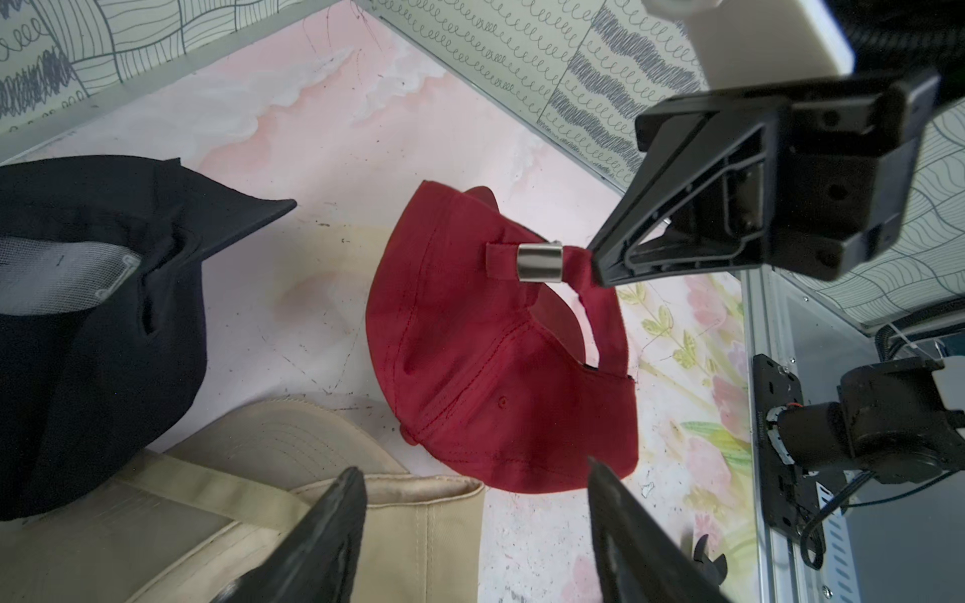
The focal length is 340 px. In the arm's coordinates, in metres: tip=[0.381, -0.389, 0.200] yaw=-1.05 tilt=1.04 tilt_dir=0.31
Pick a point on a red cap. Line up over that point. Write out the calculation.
Red cap: pixel (494, 392)
Spot straight below the gripper: (414, 495)
Error right in the picture: about 0.049 m
Error up in the picture: about 0.056 m
Picture right, in the arm's axes = (cos(yaw), sin(yaw)) = (cos(-1.05), sin(-1.05)) = (0.498, -0.867)
Picture up, in the arm's axes = (-sin(yaw), cos(yaw)) = (0.867, 0.498)
Move = error right * picture right + error up * picture up = 0.049 * (0.498, -0.867) + 0.056 * (0.867, 0.498) = (0.073, -0.015) m
New position = tip + move = (0.381, -0.389) + (0.073, -0.015) = (0.454, -0.404) m
Length of the move = sqrt(0.073^2 + (-0.015)^2) = 0.075 m
Already lined up (within 0.02 m)? 0.075 >= 0.02, so no
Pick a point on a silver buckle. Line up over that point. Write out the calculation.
Silver buckle: pixel (538, 256)
Spot straight below the gripper: (414, 495)
Error right in the picture: about 0.032 m
Error up in the picture: about 0.086 m
Picture right, in the arm's axes = (cos(yaw), sin(yaw)) = (cos(-1.05), sin(-1.05)) = (0.498, -0.867)
Picture up, in the arm's axes = (-sin(yaw), cos(yaw)) = (0.867, 0.498)
Move = error right * picture right + error up * picture up = 0.032 * (0.498, -0.867) + 0.086 * (0.867, 0.498) = (0.090, 0.015) m
New position = tip + move = (0.381, -0.389) + (0.090, 0.015) = (0.471, -0.374) m
Length of the move = sqrt(0.090^2 + 0.015^2) = 0.091 m
Already lined up (within 0.02 m)? 0.091 >= 0.02, so no
